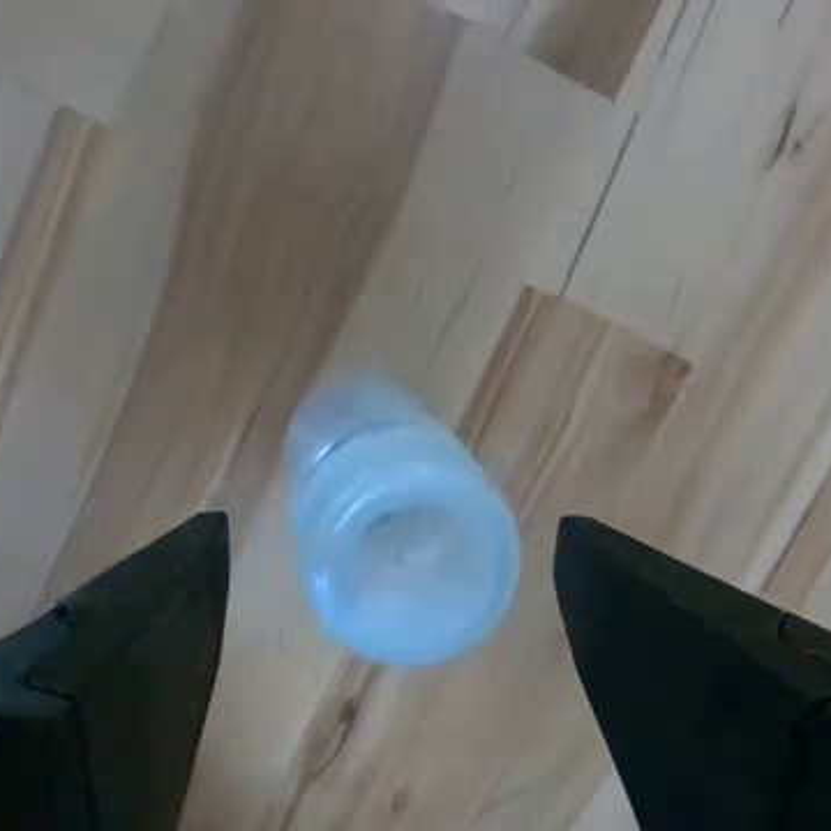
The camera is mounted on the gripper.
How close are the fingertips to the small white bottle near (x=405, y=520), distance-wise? 0.2 inches
